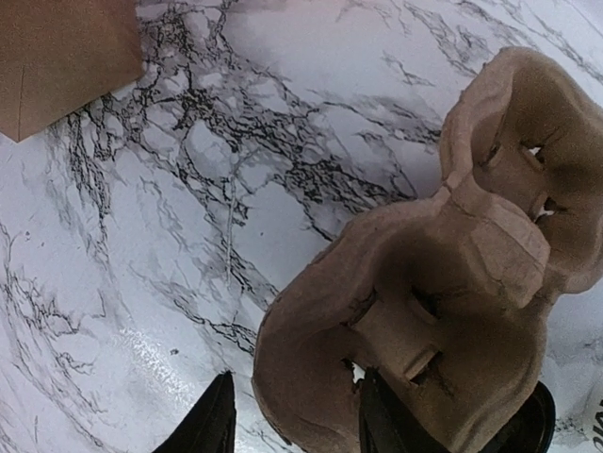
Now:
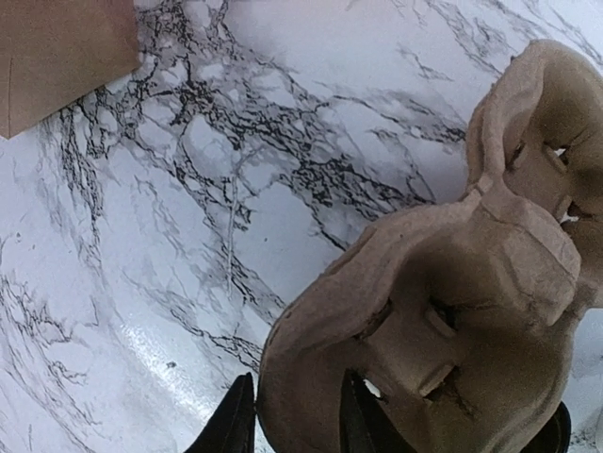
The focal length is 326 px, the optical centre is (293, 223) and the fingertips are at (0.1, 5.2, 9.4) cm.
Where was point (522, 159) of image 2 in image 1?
[498, 158]
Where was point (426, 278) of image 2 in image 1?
[406, 269]
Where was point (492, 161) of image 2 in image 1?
[460, 161]
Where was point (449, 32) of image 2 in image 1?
[433, 40]
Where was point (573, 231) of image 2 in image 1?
[548, 224]
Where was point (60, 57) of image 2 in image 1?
[70, 65]
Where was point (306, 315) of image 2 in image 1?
[294, 299]
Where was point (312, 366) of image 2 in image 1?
[303, 349]
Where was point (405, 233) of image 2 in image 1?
[379, 226]
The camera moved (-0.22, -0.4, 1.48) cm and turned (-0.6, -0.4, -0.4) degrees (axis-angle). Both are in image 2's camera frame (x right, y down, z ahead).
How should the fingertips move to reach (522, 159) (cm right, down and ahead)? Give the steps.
In image 1: (498, 158)
Lens distortion: too large to triangulate
Estimated depth ~ 13.2 cm
Right of the camera ~ 11.4 cm
Down from the camera ~ -3.2 cm
From the fingertips = (right, down, depth) - fingertips = (11.4, -3.2, 13.2) - (0.1, 5.2, 9.4) = (11.3, -8.4, 3.8) cm
Between the fingers? no
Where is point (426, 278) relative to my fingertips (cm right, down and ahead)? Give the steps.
In image 1: (406, 269)
Lens distortion: too large to triangulate
Estimated depth ~ 12.1 cm
Right of the camera ~ 5.3 cm
Down from the camera ~ 2.2 cm
From the fingertips = (right, down, depth) - fingertips = (5.3, 2.2, 12.1) - (0.1, 5.2, 9.4) = (5.2, -3.0, 2.7) cm
Between the fingers? no
